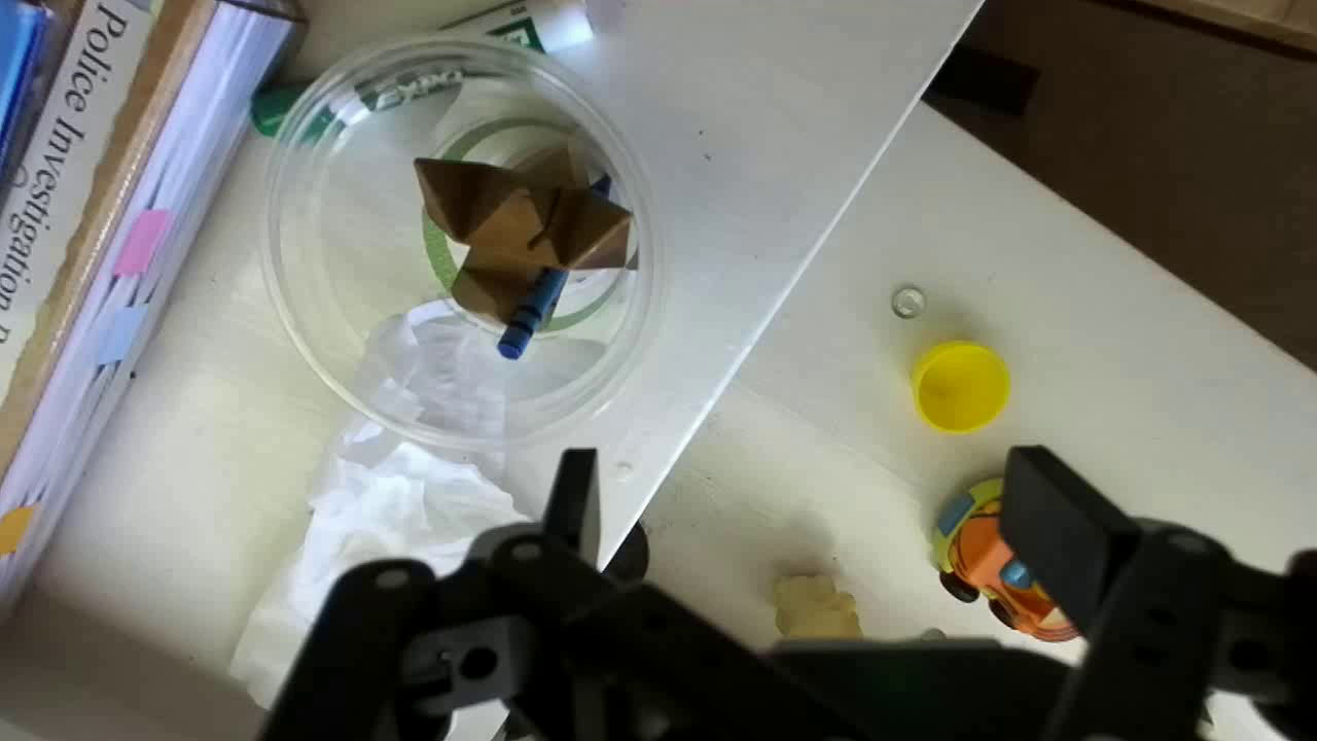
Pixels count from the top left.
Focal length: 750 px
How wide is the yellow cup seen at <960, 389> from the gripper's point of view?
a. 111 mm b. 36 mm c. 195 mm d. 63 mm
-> d. 63 mm
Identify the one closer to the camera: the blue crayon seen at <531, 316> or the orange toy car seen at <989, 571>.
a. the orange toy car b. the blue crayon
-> b. the blue crayon
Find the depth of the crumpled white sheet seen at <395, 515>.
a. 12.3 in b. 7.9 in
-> a. 12.3 in
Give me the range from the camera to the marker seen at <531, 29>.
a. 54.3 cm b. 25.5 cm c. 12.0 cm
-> b. 25.5 cm
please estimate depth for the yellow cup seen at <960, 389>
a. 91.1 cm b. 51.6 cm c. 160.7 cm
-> b. 51.6 cm
